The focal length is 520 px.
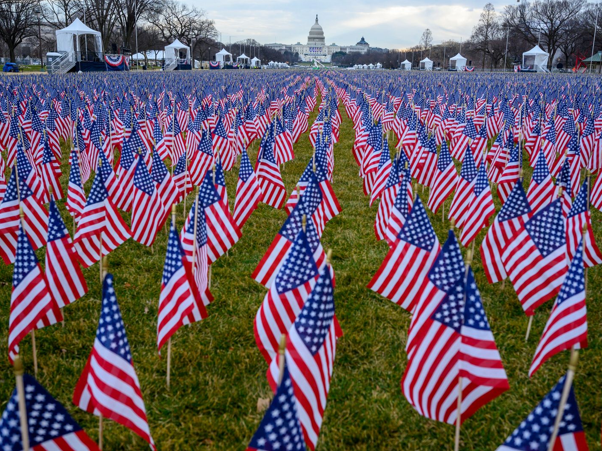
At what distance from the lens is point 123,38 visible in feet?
244

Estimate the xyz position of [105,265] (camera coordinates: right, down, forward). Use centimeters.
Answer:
(-129, 26, 344)

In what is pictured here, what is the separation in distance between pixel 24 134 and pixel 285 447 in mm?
12537

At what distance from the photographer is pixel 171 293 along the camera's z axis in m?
4.24

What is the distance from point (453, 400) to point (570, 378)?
4.81ft

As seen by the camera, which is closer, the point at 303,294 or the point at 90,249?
the point at 303,294

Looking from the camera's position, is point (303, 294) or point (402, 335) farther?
point (402, 335)

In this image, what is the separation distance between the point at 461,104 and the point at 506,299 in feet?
55.4

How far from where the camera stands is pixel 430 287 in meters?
3.96

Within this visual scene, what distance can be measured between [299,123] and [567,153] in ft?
25.2

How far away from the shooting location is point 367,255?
7416mm

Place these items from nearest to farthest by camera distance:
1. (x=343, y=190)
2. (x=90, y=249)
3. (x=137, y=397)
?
(x=137, y=397) → (x=90, y=249) → (x=343, y=190)

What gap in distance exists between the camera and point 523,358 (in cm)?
486

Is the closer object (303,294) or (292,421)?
(292,421)

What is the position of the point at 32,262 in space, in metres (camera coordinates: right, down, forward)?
(-2.18, 0.30, 4.21)

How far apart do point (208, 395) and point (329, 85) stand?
3562cm

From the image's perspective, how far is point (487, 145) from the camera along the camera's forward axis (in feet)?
53.8

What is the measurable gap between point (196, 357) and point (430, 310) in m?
2.28

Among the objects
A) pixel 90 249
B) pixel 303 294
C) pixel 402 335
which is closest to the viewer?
pixel 303 294

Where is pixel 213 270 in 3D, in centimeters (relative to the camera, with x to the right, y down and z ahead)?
(-116, 60, 687)

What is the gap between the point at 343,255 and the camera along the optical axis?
744 centimetres

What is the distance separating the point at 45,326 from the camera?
4795mm

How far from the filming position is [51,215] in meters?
5.01
